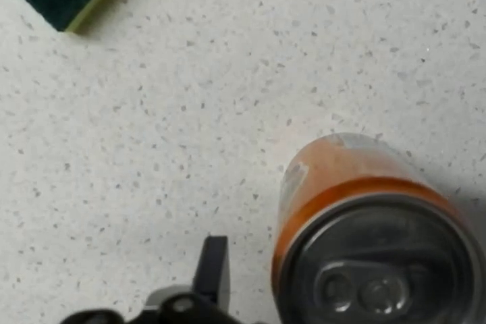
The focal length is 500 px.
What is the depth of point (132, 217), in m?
0.23
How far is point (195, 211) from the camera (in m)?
0.23
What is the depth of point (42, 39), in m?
0.22
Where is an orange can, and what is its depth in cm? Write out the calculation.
Position in the image: (380, 279)
Opposite edges: (275, 248), (480, 248)
Size in the image = 480 - 275 = 205 px
Actual size ≈ 5.2 cm
Depth = focal length * actual size / size in the image = 500 * 5.2 / 205 = 12.7 cm
